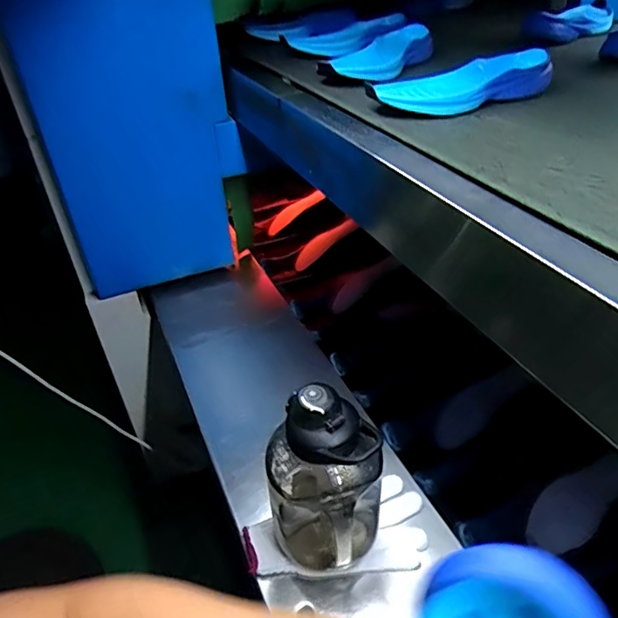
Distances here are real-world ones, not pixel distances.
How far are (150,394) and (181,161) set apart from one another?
59.3cm

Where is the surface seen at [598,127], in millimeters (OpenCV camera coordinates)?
(324, -204, 595)

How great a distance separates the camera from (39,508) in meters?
1.440

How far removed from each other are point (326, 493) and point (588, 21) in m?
0.974

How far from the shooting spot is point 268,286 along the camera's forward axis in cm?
124.8

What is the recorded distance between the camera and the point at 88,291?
41.89 inches

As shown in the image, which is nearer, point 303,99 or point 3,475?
point 303,99

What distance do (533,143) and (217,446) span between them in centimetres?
58.3

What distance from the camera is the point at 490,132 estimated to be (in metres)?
0.594

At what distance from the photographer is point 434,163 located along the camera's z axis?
52.0cm

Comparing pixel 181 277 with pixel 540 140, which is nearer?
pixel 540 140

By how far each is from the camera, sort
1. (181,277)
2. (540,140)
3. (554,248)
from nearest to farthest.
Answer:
(554,248), (540,140), (181,277)

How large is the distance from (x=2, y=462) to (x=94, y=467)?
8.80 inches

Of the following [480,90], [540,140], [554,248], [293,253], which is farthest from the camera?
[293,253]

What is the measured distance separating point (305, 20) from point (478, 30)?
0.522m

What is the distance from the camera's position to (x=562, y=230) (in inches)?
15.78

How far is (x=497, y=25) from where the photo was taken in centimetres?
137.6

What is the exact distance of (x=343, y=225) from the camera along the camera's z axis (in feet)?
4.229

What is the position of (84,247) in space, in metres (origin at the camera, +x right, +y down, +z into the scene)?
(-0.393, -0.108, 0.928)

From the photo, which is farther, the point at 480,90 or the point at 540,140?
the point at 480,90

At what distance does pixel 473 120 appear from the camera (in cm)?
63.4

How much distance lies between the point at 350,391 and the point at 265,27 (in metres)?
0.704

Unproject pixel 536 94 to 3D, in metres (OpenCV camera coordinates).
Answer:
(0.295, -0.278, 0.689)
